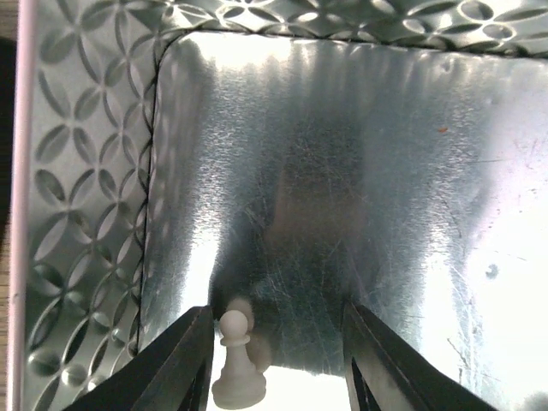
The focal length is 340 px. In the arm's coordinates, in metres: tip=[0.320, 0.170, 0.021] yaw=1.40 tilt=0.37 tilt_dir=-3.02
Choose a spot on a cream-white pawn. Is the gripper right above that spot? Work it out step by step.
Cream-white pawn: pixel (241, 387)
Where the gripper would land: (279, 319)
Gap right in the picture ≈ -0.009 m
Gap up in the picture ≈ -0.013 m
Picture right, in the arm's axes = (cos(yaw), sin(yaw)) = (cos(1.40), sin(1.40)) = (0.170, 0.985)
Picture up, in the arm's axes = (-sin(yaw), cos(yaw)) = (-0.985, 0.170)
Move = gap right × picture right + gap up × picture up = -0.009 × (0.170, 0.985) + (-0.013) × (-0.985, 0.170) = (0.011, -0.011) m
Target = tip + move = (0.320, 0.170) + (0.011, -0.011) = (0.331, 0.159) m
Distance to move = √(0.011² + (-0.011)²) = 0.016 m
Lined up (within 0.02 m)? 0.016 < 0.02, so yes
